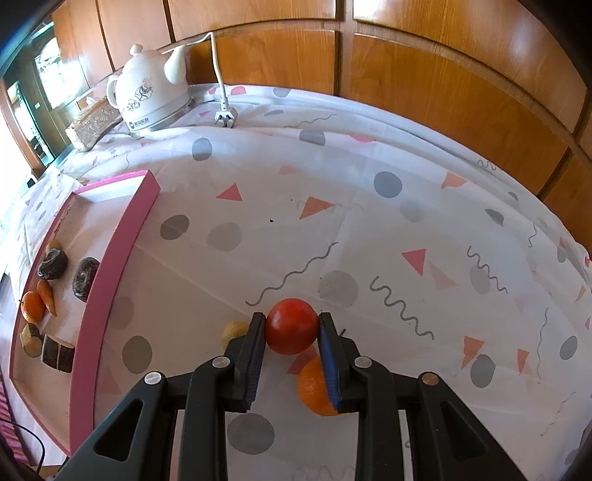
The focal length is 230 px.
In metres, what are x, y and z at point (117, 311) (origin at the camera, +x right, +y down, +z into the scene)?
(-0.151, 0.046, 0.152)

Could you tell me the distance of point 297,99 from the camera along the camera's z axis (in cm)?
29.5

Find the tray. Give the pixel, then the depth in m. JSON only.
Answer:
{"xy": [122, 237], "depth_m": 0.167}

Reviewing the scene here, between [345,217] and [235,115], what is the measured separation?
232 mm

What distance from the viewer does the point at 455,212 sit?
191mm

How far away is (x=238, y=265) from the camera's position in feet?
0.576

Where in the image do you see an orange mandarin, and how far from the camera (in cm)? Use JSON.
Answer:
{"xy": [313, 389], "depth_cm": 10.5}

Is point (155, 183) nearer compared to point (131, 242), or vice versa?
point (131, 242)

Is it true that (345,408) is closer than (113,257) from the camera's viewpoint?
Yes

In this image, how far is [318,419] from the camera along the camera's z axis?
0.391ft

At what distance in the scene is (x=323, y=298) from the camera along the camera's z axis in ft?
0.535

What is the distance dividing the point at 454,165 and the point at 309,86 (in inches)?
10.00

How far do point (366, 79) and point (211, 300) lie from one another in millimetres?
348

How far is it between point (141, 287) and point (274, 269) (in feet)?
0.384

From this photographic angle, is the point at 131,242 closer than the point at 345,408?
No

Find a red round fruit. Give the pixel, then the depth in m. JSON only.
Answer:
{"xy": [292, 326], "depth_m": 0.107}

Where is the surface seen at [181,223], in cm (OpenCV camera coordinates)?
(-10.4, -3.4, 19.7)

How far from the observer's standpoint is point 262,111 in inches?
12.24

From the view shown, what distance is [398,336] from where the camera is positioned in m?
0.146

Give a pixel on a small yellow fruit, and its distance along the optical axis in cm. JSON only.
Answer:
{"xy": [233, 330], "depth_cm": 13.2}

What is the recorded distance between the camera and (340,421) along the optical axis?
4.62 inches
